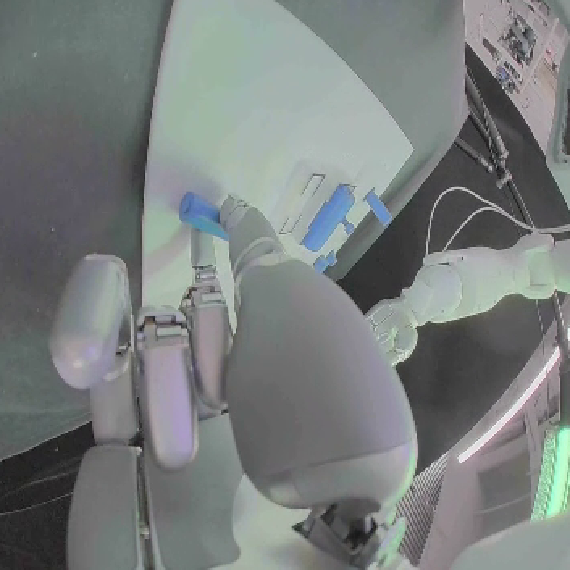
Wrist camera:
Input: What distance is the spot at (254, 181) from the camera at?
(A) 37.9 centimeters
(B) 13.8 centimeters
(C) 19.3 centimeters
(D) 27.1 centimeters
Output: B
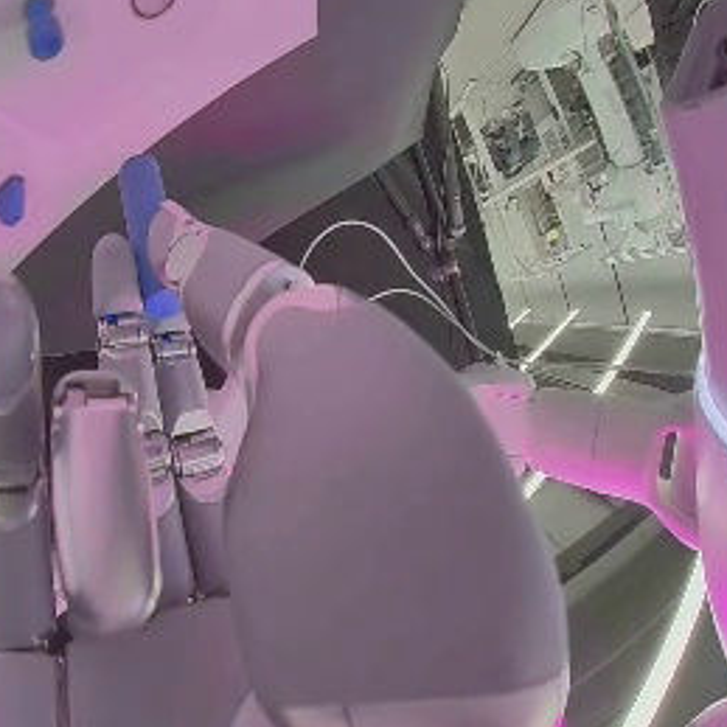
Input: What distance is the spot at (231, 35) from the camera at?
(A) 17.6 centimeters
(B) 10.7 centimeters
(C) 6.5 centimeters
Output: A
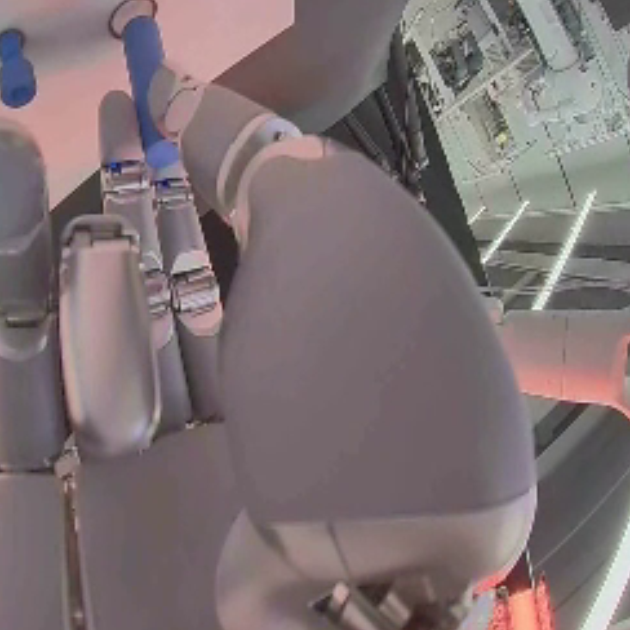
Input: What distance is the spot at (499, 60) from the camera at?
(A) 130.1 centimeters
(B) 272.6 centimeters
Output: B
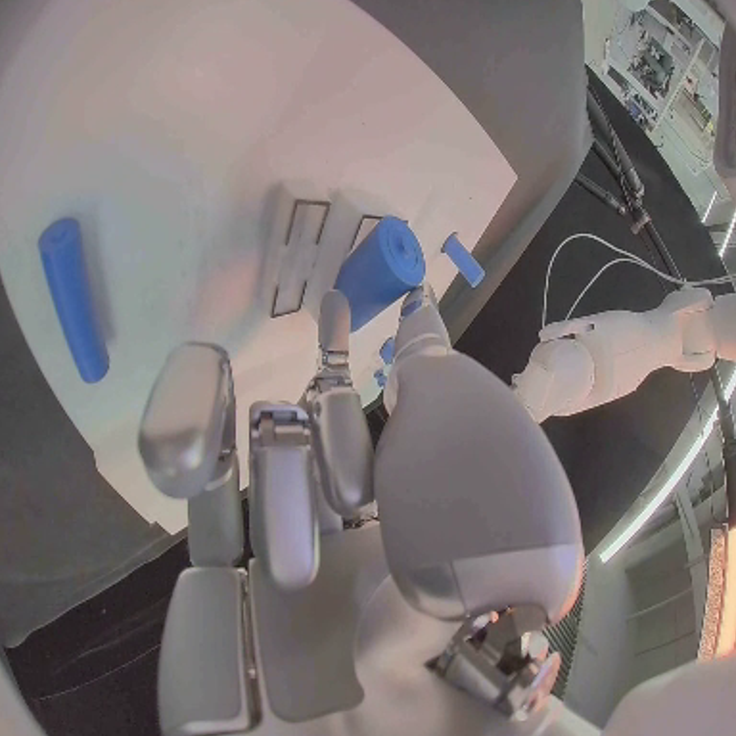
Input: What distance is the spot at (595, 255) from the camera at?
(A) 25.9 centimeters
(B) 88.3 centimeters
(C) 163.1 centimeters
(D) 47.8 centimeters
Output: D
